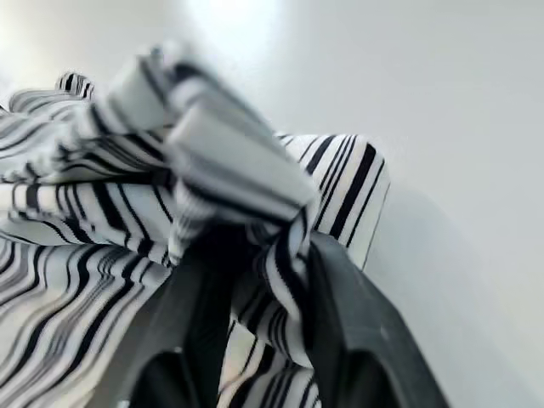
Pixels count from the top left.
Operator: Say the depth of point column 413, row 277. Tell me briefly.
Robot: Point column 413, row 277 sits 9.6 centimeters from the camera.
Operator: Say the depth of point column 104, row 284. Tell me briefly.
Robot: Point column 104, row 284 sits 12.3 centimeters from the camera.
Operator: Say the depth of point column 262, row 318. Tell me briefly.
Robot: Point column 262, row 318 sits 8.3 centimeters from the camera.
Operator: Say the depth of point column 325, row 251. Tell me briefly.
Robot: Point column 325, row 251 sits 6.9 centimeters from the camera.
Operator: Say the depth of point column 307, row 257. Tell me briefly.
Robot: Point column 307, row 257 sits 7.0 centimeters from the camera.
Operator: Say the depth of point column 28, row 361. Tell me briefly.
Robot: Point column 28, row 361 sits 11.7 centimeters from the camera.
